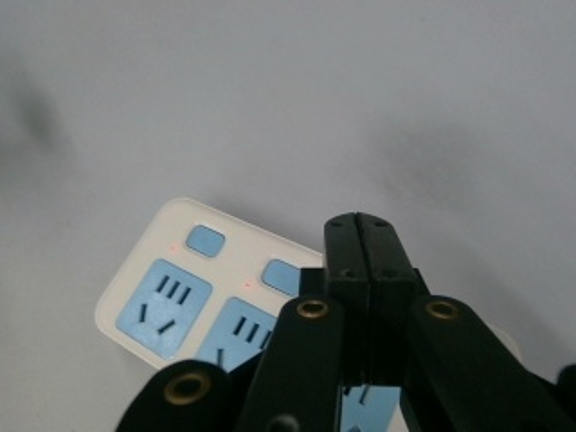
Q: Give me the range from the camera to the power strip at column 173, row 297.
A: Around 168 mm.
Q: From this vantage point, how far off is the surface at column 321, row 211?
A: 199 mm.
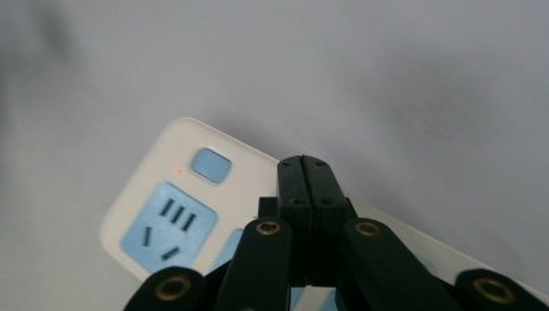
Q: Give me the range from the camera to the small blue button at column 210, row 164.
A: Around 125 mm.
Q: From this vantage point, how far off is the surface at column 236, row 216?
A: 115 mm.
